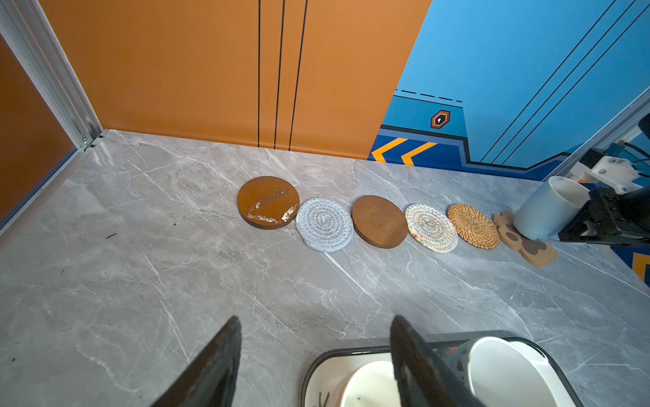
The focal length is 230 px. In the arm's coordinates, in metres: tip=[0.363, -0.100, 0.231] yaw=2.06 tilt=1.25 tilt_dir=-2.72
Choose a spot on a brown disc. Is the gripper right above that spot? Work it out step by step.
Brown disc: pixel (267, 197)
Spot straight below the gripper: (272, 398)
Gap right in the picture: about -0.045 m
Gap up in the picture: about 0.261 m
Picture right, in the arm's axes = (cos(yaw), sin(yaw)) = (cos(2.06), sin(2.06)) = (-0.470, 0.883)
Picture up, in the arm's axes = (-sin(yaw), cos(yaw)) = (-0.883, -0.470)
Move = gap right * picture right + gap up * picture up = -0.045 * (-0.470, 0.883) + 0.261 * (-0.883, -0.470) = (-0.209, -0.162) m
Goal = tip + move = (0.363, -0.100) + (-0.209, -0.162) = (0.154, -0.262) m
Length of the move = sqrt((-0.209)^2 + (-0.162)^2) = 0.264 m
Lined up (within 0.02 m)? 0.264 >= 0.02, so no
